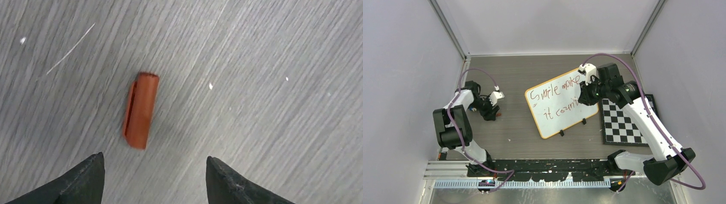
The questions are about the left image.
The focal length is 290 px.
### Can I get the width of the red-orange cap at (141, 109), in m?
0.015

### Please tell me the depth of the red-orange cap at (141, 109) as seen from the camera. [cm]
15.6

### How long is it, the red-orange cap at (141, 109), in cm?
4.3

